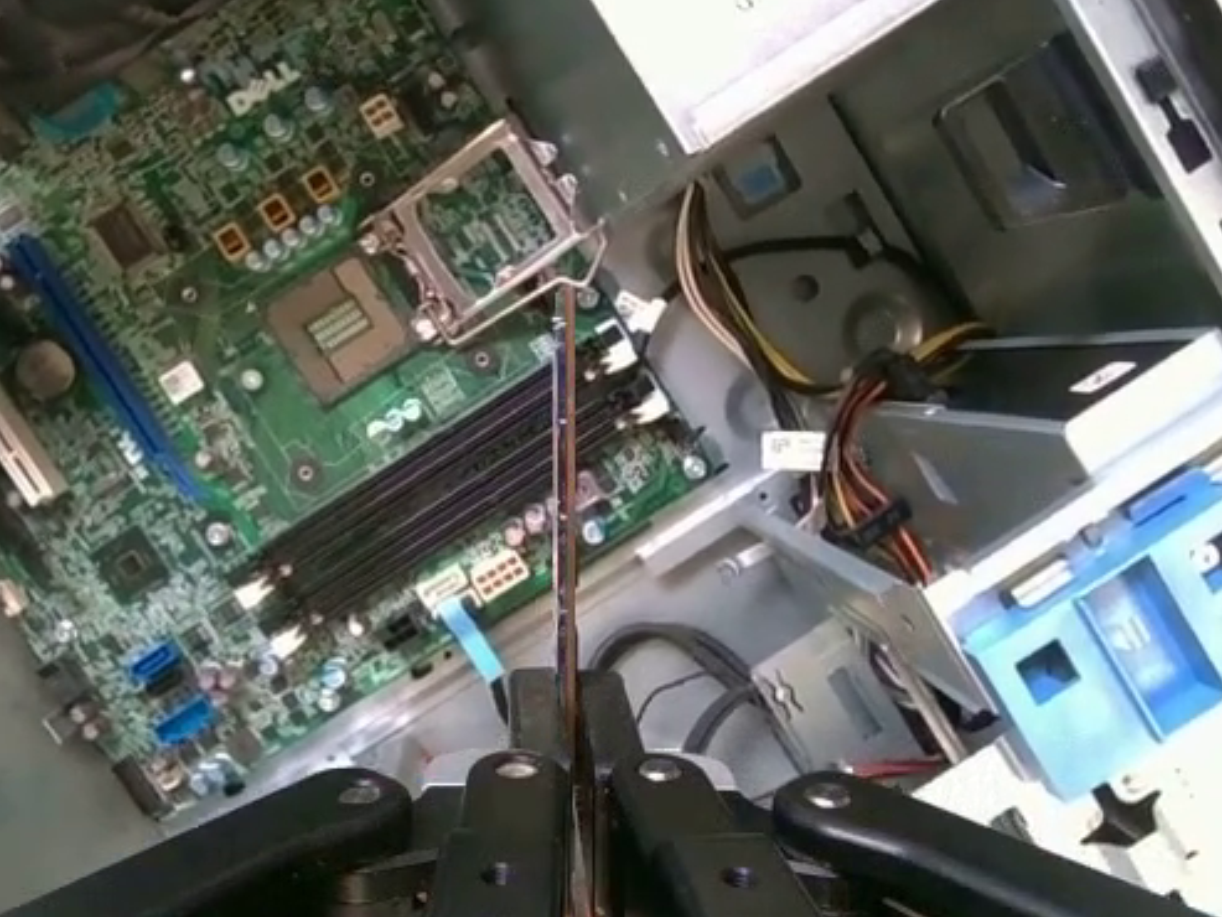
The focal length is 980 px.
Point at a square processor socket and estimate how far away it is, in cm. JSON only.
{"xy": [338, 330], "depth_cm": 34.6}
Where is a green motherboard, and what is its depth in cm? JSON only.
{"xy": [179, 308], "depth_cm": 34.5}
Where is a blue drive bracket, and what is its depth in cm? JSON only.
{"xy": [1143, 643], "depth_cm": 21.1}
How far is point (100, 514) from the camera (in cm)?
35.0
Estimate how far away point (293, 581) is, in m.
0.35
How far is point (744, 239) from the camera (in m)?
0.36
